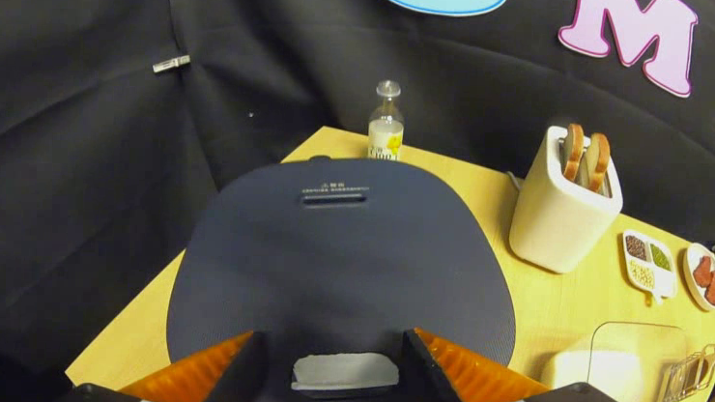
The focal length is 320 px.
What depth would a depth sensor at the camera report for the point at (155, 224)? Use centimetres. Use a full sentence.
From the lens, the point at (155, 224) is about 78.7cm away.
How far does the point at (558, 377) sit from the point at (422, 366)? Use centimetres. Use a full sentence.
From the point at (422, 366) to the point at (558, 377) it is 29.7cm.
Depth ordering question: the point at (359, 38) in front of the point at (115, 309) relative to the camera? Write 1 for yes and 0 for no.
1
